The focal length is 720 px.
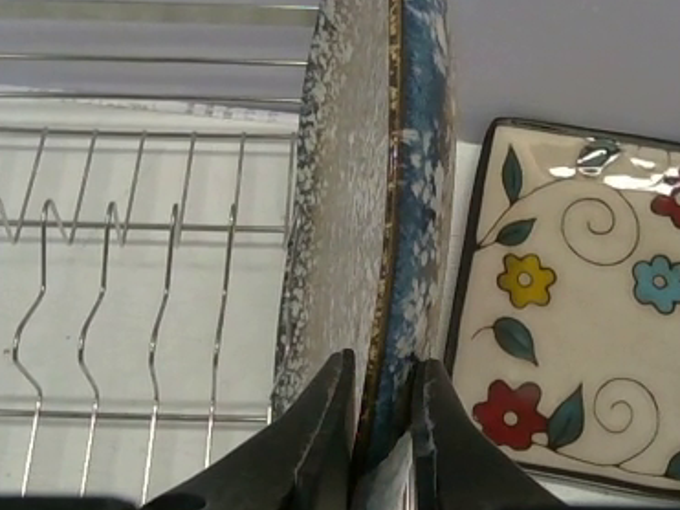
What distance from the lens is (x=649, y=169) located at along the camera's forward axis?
1.399ft

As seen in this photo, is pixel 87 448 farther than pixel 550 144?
No

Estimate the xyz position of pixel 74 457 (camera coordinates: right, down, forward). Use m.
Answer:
(-0.144, 0.110, 0.400)

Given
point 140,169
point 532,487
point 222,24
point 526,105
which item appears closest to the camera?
point 532,487

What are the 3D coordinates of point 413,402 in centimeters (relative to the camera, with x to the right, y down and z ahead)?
(1.2, 2.4, 11.6)

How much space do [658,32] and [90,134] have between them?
1.131 ft

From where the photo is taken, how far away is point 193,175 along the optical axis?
463 millimetres

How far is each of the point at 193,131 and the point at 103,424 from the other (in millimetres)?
189

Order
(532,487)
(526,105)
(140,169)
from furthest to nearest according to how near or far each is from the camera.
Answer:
(140,169) → (526,105) → (532,487)

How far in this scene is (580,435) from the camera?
14.59 inches

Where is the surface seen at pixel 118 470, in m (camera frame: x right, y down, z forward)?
(-0.119, 0.117, 0.395)

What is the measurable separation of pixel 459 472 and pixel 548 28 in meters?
0.337

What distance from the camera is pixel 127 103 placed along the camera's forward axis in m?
0.483

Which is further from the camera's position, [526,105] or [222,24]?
[526,105]

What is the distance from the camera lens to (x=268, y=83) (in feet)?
1.480

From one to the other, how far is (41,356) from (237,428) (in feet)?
0.399

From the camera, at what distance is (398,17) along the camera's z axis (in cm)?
12.0

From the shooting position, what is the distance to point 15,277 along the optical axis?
0.445 m

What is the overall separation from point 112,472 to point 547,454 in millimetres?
233

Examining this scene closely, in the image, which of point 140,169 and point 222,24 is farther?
point 140,169

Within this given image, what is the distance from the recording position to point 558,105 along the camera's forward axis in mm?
429

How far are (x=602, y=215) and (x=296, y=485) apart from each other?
38.1 centimetres

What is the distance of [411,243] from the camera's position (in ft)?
0.385
